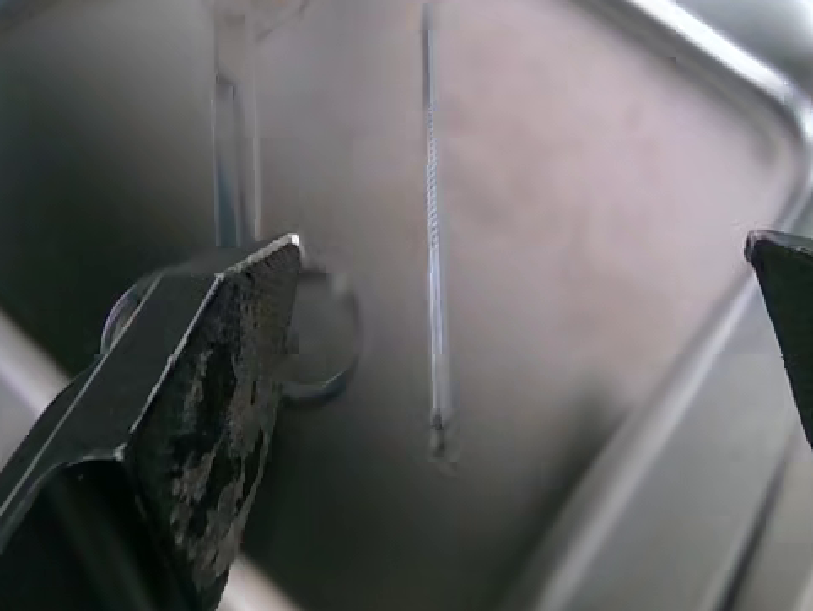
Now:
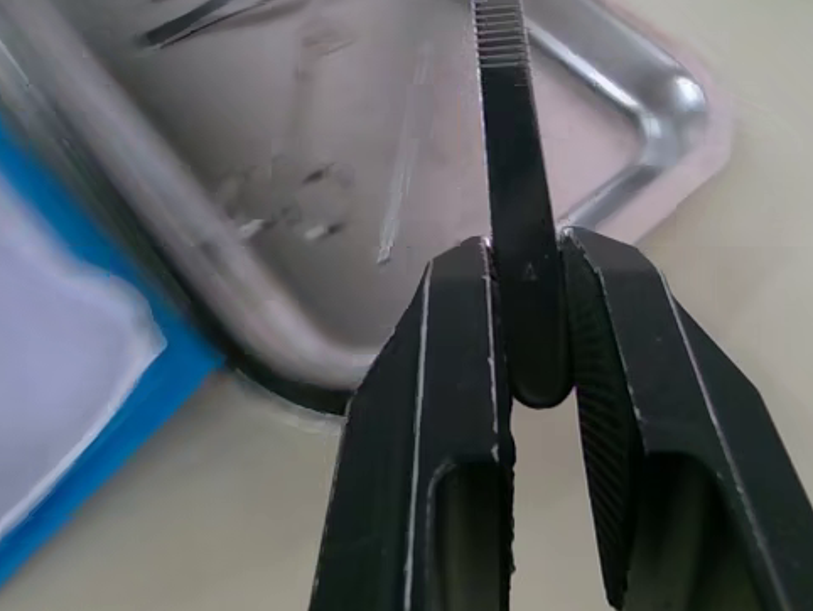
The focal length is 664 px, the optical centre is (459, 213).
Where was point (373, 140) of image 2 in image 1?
[372, 193]
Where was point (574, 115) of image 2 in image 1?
[676, 102]
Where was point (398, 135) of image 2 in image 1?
[413, 176]
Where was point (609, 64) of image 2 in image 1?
[725, 15]
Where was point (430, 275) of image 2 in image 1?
on the gripper
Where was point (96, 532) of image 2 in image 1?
out of view
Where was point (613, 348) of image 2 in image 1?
on the gripper
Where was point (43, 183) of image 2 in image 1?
out of view
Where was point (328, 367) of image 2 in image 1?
out of view
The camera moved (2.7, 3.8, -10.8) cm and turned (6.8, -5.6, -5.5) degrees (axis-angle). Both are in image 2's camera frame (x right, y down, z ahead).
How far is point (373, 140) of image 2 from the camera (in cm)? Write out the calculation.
In image 1: (372, 193)
Lens distortion: small
With the camera's turn undone = (372, 193) rotated by (-6.8, 5.6, 5.5) degrees = (436, 267)
Disparity in y = 267 - 140 = 127 px
Pixels from centre = 267 - 213 = 54 px
Depth = (focal length × move down - pixels from centre × move ahead) / disparity = (664 × 3.8 - 54 × (-10.8)) / 127 = (2523.2 - (-583.2)) / 127 = 3106.4 / 127 = 24.5 cm
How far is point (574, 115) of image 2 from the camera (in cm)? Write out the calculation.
In image 1: (676, 102)
Lens distortion: small
With the camera's turn undone = (676, 102) rotated by (-6.8, 5.6, 5.5) degrees = (754, 204)
Disparity in x = 754 - 574 = 180 px
Pixels from centre = 754 - 459 = 295 px
Depth = (focal length × move right - pixels from centre × move ahead) / disparity = (664 × 2.7 - 295 × (-10.8)) / 180 = (1792.8 - (-3186)) / 180 = 4978.8 / 180 = 27.7 cm
